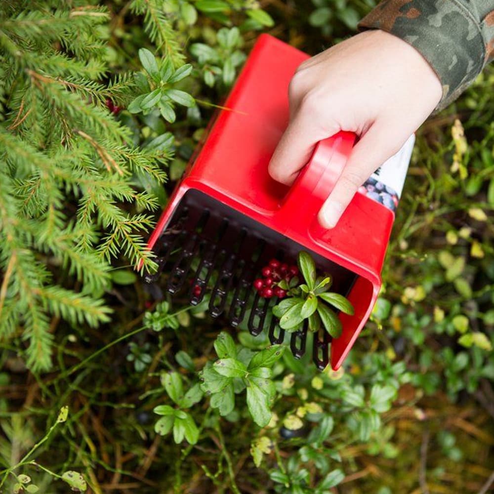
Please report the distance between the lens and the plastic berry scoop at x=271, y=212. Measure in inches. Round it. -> 17 inches
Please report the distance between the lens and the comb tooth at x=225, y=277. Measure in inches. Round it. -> 19 inches
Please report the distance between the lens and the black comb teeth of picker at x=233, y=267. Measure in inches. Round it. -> 19 inches
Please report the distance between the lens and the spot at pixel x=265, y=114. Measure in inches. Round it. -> 19 inches
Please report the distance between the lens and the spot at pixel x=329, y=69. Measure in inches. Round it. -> 17 inches
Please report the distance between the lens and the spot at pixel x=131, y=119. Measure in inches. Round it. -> 19 inches
